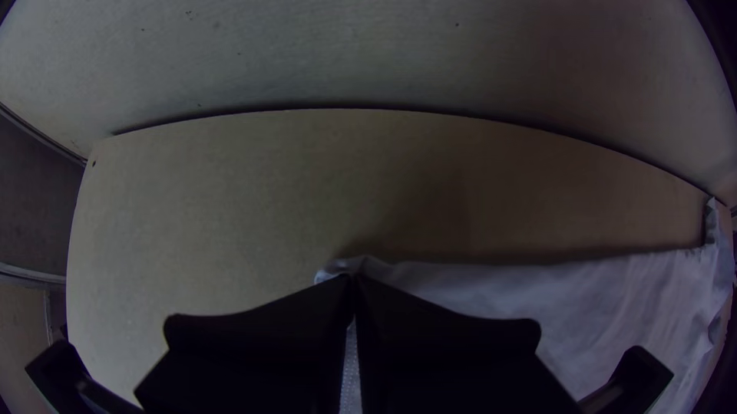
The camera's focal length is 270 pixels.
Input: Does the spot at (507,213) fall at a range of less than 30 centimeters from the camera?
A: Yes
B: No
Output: A
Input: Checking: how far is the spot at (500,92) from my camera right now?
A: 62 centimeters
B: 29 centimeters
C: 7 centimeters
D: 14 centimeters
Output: D
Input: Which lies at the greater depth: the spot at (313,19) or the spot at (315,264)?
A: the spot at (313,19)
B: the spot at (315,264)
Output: B
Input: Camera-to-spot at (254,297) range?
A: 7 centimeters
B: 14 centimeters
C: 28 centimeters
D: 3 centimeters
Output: B
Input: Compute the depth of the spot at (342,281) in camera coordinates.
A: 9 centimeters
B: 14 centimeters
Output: A
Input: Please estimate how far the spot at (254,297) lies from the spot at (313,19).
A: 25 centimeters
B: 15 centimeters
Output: B
